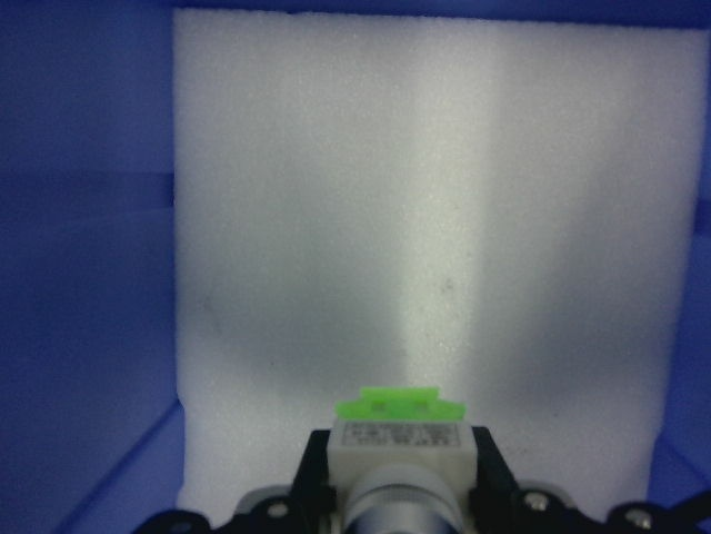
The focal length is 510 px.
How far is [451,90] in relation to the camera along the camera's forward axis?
18.4cm

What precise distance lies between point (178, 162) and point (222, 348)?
0.074 metres

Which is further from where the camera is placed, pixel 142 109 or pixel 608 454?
pixel 608 454

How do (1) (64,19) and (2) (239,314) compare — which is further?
(2) (239,314)

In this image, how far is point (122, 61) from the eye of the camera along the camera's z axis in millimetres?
159

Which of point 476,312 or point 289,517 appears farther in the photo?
point 476,312

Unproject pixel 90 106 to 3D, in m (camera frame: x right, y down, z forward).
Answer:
(-0.077, -0.046, 0.146)

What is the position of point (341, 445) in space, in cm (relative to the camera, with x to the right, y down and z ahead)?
(-0.5, 4.7, 13.5)

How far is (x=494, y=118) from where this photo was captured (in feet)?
0.606

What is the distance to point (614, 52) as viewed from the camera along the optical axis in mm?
180

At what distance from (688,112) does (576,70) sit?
44 millimetres

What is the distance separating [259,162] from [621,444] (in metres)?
0.182

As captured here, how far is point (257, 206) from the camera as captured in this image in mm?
193

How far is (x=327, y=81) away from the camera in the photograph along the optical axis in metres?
0.184

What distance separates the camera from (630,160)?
185mm

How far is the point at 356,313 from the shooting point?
0.653ft

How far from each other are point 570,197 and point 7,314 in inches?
7.00

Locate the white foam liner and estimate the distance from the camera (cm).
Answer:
(421, 223), 19.2 cm

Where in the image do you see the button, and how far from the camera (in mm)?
[398,446], 134 mm
